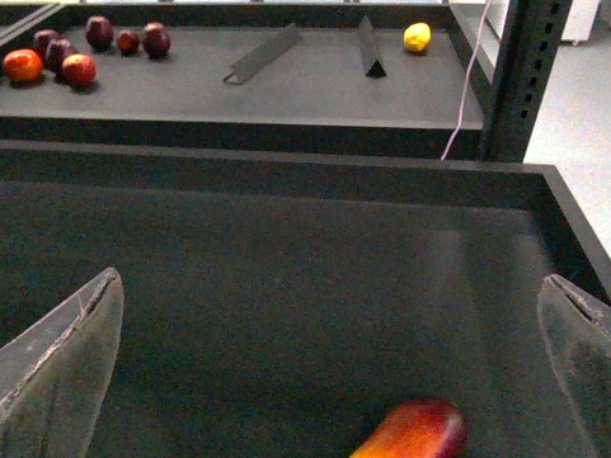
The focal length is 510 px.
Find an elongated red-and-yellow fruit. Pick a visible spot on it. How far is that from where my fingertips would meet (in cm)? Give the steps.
Where the fingertips would meet: pixel (328, 290), depth ≈ 10.0 cm
Elongated red-and-yellow fruit: pixel (408, 442), depth ≈ 43.2 cm
Ahead = object depth - fingertip depth = 43.2 - 10.0 = 33.2 cm
Right of the fingertips ≈ 9.5 cm
Down from the fingertips ≈ 20.6 cm
Total distance = √(ahead² + right² + down²) = √(33.2² + 9.5² + 20.6²) = 40.2 cm
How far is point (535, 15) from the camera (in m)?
0.657
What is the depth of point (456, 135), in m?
0.841
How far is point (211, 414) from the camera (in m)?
0.510
